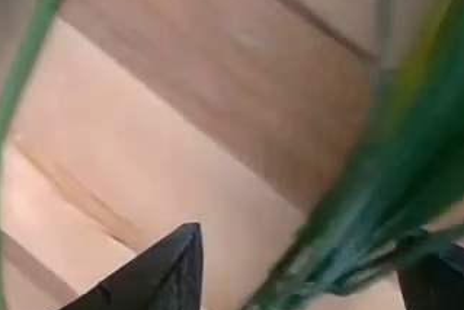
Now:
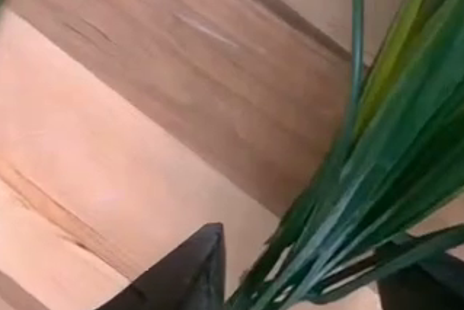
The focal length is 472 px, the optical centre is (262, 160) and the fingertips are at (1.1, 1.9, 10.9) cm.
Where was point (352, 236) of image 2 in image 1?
[373, 231]
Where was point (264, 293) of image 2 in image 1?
[288, 285]
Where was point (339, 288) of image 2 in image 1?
[361, 281]
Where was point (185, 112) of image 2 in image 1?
[218, 112]
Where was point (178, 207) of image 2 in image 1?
[208, 201]
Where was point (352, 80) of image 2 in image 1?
[374, 81]
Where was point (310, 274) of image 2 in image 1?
[333, 267]
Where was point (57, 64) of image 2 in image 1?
[102, 68]
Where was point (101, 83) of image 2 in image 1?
[141, 85]
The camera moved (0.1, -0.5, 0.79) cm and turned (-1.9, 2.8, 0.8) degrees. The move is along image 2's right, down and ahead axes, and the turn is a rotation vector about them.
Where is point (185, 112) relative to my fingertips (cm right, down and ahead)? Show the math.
Same point in image 1: (218, 112)
Lens distortion: small
Without the rotation = (218, 112) rotated by (1.9, -2.8, -0.8) degrees = (194, 97)
Disparity in y = 97 - 112 = -15 px
Pixels from centre = 97 - 160 = -63 px
Depth = (focal length * move down - pixels from centre * move ahead) / disparity = (472 * (-0.5) - (-63) * 0.79) / (-15) = (-236 - (-49.77)) / (-15) = -186.23 / (-15) = 12.4 cm
Right of the camera = (x - centre x) * depth / focal length = (185 - 262) * 12.4 / 472 = -2.0 cm
Down from the camera = (y - centre y) * depth / focal length = (112 - 160) * 12.4 / 472 = -1.3 cm
From the fingertips = (right, down, depth) - fingertips = (-2.0, -1.3, 12.4) - (1.1, 1.9, 10.9) = (-3.1, -3.2, 1.5) cm
Between the fingers? no
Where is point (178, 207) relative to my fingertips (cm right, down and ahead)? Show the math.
Same point in image 1: (208, 201)
Lens distortion: small
Without the rotation = (208, 201) rotated by (1.9, -2.8, -0.8) degrees = (185, 186)
Disparity in y = 186 - 207 = -21 px
Pixels from centre = 186 - 160 = 26 px
Depth = (focal length * move down - pixels from centre * move ahead) / disparity = (472 * (-0.5) - 26 * 0.79) / (-21) = (-236 - 20.54) / (-21) = -256.54 / (-21) = 12.2 cm
Right of the camera = (x - centre x) * depth / focal length = (178 - 262) * 12.2 / 472 = -2.2 cm
Down from the camera = (y - centre y) * depth / focal length = (207 - 160) * 12.2 / 472 = 1.2 cm
From the fingertips = (right, down, depth) - fingertips = (-2.2, 1.2, 12.2) - (1.1, 1.9, 10.9) = (-3.3, -0.7, 1.3) cm
Between the fingers? maybe
